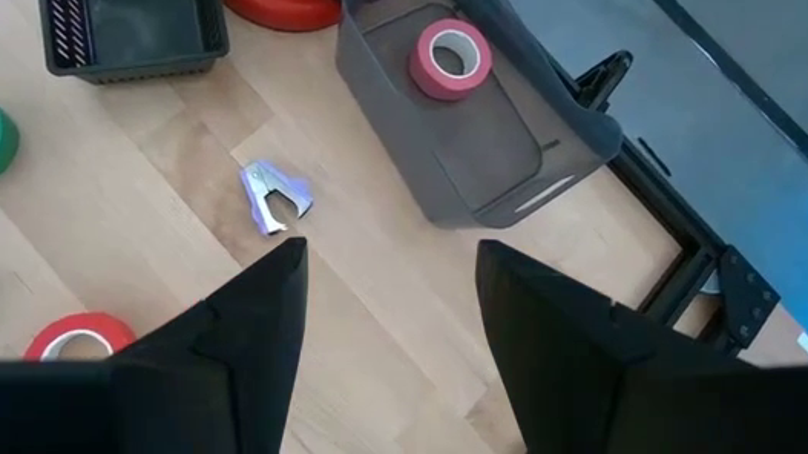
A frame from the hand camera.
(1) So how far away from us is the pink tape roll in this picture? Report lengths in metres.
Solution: 0.405 m
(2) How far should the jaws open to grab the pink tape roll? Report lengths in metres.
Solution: 0.066 m
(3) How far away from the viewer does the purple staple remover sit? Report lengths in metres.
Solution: 0.361 m
